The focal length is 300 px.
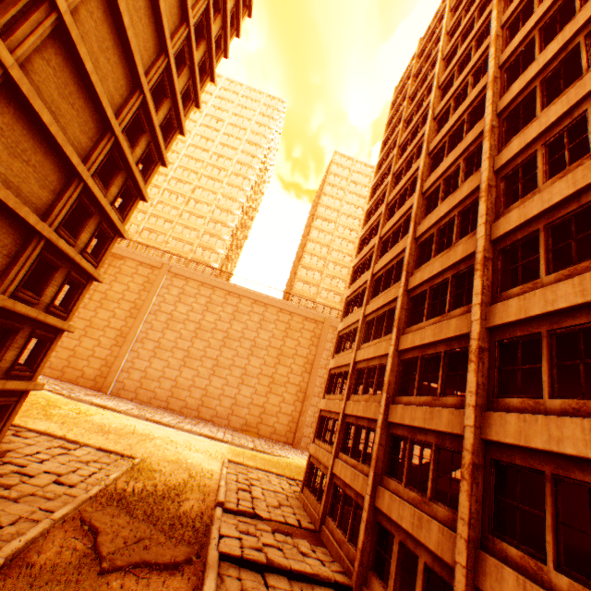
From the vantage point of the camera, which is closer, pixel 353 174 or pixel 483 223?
pixel 483 223

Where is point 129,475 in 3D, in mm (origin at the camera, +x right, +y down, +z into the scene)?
(-8905, 9649, 15875)

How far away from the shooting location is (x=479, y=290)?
9070mm

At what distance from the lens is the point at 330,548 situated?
13234mm

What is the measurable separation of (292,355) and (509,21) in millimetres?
37257

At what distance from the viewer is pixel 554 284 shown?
6.94 meters

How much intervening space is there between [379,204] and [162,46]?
19.1 metres

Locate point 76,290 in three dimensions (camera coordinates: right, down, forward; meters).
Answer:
(-11.76, -0.27, 15.85)

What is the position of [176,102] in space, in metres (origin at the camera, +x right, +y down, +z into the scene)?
(-7.60, -12.39, 18.92)

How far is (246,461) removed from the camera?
25.7 meters

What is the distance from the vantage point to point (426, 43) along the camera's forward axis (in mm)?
27125

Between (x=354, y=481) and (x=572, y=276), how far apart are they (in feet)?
37.4

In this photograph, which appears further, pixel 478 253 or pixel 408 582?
pixel 408 582

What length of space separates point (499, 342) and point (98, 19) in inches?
722

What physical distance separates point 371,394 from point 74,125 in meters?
17.6

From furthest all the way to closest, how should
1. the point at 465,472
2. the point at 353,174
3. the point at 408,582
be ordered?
the point at 353,174 → the point at 408,582 → the point at 465,472

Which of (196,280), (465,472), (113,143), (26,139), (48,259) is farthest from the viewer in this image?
(196,280)

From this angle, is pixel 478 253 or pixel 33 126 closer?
pixel 478 253

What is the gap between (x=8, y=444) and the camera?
1541 centimetres

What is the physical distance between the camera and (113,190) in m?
16.0

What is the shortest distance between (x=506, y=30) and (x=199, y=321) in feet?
130

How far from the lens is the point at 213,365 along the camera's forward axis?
39969 millimetres

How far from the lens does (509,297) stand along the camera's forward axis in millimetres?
8266
